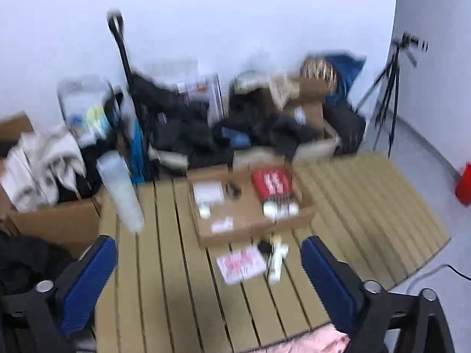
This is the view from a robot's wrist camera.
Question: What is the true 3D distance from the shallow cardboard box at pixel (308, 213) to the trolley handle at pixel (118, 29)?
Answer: Around 84.6 centimetres

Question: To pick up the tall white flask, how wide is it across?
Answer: Around 5.9 centimetres

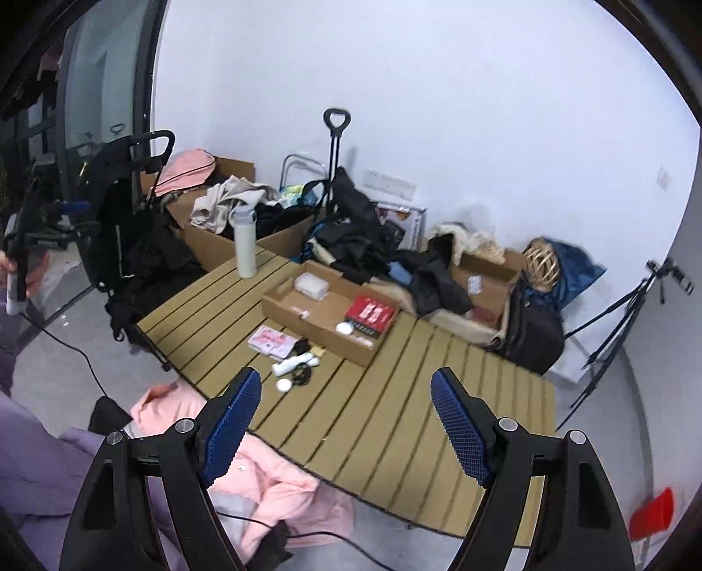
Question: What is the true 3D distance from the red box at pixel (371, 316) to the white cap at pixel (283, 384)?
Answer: Around 29.4 centimetres

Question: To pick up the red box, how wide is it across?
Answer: Around 11.2 centimetres

